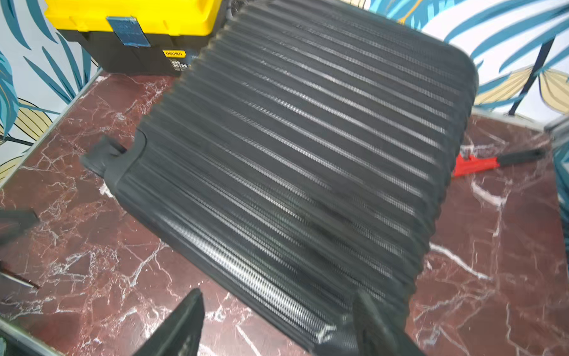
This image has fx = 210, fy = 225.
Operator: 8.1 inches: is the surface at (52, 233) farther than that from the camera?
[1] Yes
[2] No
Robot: 1
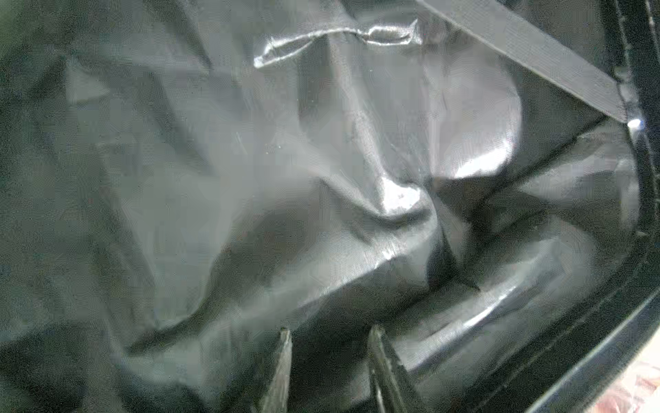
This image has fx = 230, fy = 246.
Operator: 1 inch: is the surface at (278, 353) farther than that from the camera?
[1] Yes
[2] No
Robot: 1
